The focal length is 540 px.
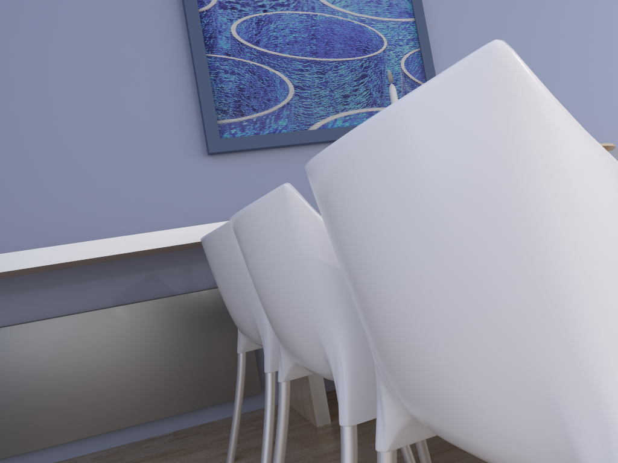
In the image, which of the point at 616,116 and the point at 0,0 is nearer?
the point at 0,0

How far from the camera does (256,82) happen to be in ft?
8.31

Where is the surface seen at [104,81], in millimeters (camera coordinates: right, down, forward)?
(-912, -669, 2389)

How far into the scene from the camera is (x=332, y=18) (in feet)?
8.80

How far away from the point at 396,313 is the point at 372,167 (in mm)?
150

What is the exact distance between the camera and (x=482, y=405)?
48cm

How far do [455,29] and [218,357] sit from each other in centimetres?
217

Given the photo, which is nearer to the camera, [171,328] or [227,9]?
[171,328]

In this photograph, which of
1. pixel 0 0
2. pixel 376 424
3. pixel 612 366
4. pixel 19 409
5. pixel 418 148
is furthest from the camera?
pixel 0 0

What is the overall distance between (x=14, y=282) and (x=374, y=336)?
6.70ft

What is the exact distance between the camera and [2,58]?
7.45ft

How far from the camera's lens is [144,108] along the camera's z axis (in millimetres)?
2431

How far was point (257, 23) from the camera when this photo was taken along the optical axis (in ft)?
8.40

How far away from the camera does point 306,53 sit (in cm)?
262

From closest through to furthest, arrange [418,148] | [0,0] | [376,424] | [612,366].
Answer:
[612,366], [418,148], [376,424], [0,0]

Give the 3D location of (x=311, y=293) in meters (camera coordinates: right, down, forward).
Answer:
(0.00, 0.11, 0.95)

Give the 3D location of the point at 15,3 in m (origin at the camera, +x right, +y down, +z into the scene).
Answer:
(-1.26, -0.98, 2.31)

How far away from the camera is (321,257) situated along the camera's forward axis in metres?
0.93

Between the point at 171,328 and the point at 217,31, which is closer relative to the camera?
the point at 171,328

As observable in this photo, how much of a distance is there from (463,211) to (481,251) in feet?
0.11

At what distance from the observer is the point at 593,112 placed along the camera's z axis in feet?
10.6

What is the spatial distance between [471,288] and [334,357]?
20.9 inches

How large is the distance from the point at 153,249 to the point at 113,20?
1.14m
